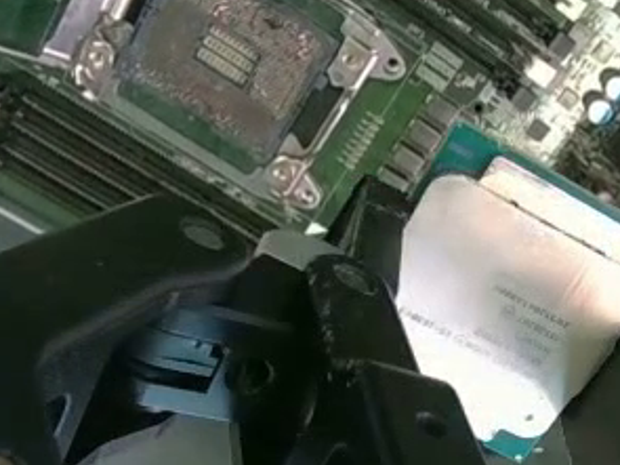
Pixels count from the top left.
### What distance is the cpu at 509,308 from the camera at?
I'd estimate 14.4 centimetres.

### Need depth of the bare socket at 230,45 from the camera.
Estimated at 29.3 centimetres.

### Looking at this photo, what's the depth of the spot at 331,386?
Around 9.5 centimetres.

